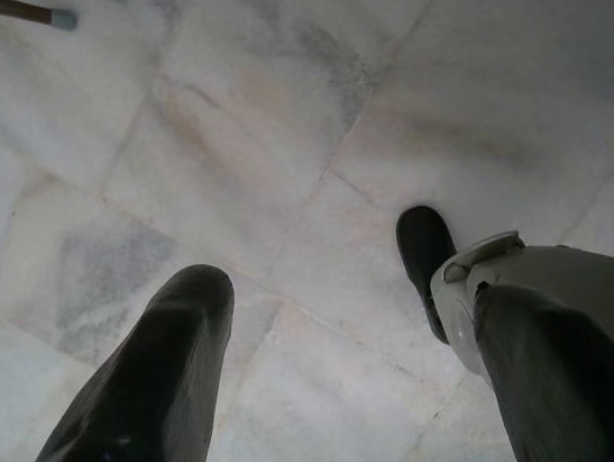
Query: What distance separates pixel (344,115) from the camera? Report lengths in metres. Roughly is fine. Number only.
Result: 0.63
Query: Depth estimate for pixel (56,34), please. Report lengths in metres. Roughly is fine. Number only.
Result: 0.67
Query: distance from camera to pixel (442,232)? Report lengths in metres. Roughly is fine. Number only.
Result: 0.61
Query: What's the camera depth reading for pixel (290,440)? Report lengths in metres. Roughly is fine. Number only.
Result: 0.68
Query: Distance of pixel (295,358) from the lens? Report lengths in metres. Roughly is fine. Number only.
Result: 0.67
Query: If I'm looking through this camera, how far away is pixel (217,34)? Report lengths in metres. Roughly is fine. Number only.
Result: 0.64
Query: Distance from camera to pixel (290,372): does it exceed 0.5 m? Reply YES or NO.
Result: YES
